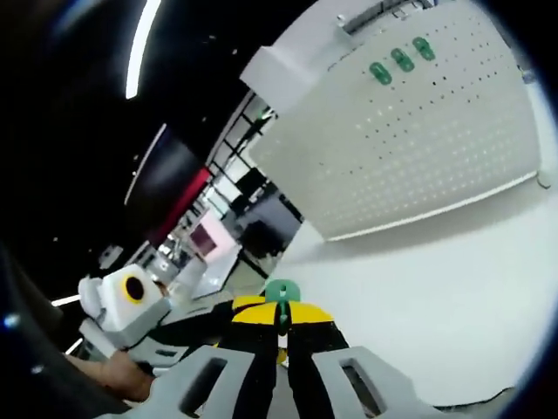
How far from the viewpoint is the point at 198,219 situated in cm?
89.7

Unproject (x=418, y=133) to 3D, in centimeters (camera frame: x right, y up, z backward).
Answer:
(24.7, 14.9, -24.2)

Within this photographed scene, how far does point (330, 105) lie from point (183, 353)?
408 mm

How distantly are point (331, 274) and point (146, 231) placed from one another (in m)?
0.962

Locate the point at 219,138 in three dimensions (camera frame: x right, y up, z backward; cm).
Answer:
(-163.7, 202.2, -429.9)

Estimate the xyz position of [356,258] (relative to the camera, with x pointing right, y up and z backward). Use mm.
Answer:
(186, -107, -432)

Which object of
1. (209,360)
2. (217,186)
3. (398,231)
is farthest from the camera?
(217,186)

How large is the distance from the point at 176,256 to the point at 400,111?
5.163m

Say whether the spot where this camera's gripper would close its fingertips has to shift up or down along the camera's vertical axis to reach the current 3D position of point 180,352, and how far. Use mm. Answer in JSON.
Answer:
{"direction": "down", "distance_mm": 44}

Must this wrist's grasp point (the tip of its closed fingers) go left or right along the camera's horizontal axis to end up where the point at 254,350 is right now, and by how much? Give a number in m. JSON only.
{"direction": "left", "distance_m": 0.022}

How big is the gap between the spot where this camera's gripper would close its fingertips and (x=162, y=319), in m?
0.140

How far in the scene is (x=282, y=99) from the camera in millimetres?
2437

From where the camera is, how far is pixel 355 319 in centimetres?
29.8

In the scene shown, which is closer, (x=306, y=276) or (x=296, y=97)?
(x=306, y=276)

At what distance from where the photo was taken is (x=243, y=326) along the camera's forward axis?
0.240ft

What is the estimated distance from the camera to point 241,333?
0.067 metres

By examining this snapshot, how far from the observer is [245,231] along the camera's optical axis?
296.3 centimetres

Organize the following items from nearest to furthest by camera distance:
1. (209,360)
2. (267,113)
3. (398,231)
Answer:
1. (209,360)
2. (398,231)
3. (267,113)

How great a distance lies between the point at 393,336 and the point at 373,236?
0.275 metres

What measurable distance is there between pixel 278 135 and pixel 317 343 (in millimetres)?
424

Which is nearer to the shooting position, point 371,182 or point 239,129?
point 371,182

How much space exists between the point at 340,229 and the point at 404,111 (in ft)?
1.202

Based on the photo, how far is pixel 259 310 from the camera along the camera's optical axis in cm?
9.3

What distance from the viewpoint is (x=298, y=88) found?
222.0 cm

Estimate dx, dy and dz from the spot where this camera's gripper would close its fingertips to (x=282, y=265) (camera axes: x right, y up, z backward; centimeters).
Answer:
(-1.3, -13.2, -55.7)

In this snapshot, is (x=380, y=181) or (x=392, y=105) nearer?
(x=392, y=105)

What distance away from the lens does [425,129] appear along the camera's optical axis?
0.230 meters
